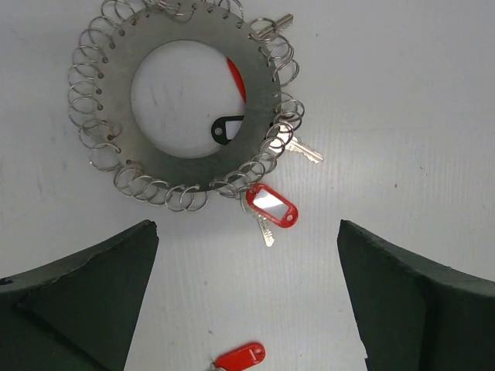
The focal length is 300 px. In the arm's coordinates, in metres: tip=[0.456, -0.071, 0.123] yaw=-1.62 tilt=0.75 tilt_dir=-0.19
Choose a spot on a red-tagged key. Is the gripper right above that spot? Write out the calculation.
Red-tagged key: pixel (264, 200)
Going straight down, the gripper lands at: (233, 194)
Offset right in the picture ≈ 0.025 m
Offset up in the picture ≈ -0.006 m
Picture right, in the arm's axes = (cos(yaw), sin(yaw)) = (cos(-1.62), sin(-1.62)) = (-0.049, -0.999)
Picture up, in the arm's axes = (-sin(yaw), cos(yaw)) = (0.999, -0.049)
Move = offset right × picture right + offset up × picture up = 0.025 × (-0.049, -0.999) + (-0.006) × (0.999, -0.049) = (-0.007, -0.025) m
New position = tip + move = (0.456, -0.071) + (-0.007, -0.025) = (0.449, -0.096) m
Length of the move = √((-0.007)² + (-0.025)²) = 0.026 m
Lined up (within 0.02 m)? 0.026 ≥ 0.02, so no
